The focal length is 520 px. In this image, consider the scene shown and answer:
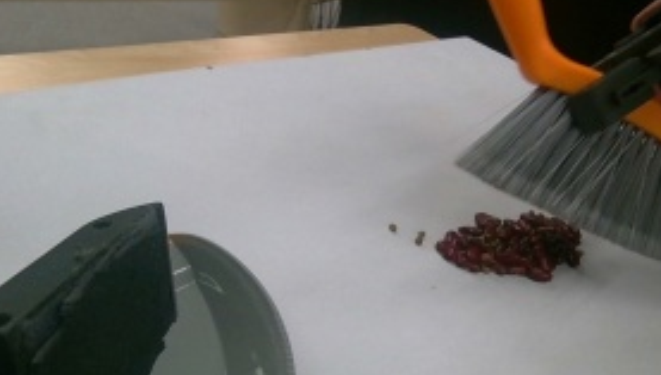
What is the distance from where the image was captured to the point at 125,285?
0.259 feet

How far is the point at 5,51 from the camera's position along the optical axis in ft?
4.615

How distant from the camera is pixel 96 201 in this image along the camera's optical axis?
0.943ft

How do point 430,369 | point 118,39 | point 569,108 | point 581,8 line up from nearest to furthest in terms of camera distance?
point 430,369 < point 569,108 < point 581,8 < point 118,39

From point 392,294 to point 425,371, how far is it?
0.158ft

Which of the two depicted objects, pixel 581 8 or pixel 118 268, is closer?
pixel 118 268

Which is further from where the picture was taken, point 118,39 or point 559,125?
point 118,39

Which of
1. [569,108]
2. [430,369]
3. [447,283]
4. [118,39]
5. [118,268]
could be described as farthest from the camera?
[118,39]

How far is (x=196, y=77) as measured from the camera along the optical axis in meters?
0.441

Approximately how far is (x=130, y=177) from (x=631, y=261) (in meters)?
0.329

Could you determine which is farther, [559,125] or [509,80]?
[509,80]

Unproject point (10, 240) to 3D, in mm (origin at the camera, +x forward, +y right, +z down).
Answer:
(253, -150, 25)

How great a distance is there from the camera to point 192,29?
1.676 m

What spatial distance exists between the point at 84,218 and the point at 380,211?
16.7 centimetres

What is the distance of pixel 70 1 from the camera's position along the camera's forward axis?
1419 millimetres

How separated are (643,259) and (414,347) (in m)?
0.206

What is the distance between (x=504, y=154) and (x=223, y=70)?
283mm

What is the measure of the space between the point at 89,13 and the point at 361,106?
127.5 centimetres

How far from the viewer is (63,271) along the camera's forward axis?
0.071 metres

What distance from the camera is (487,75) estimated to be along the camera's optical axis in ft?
1.974

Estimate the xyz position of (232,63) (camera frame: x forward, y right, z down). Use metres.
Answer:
(0.518, -0.094, -0.120)

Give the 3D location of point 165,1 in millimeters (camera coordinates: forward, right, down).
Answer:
(1570, -476, -542)

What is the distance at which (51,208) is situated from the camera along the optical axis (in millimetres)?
276
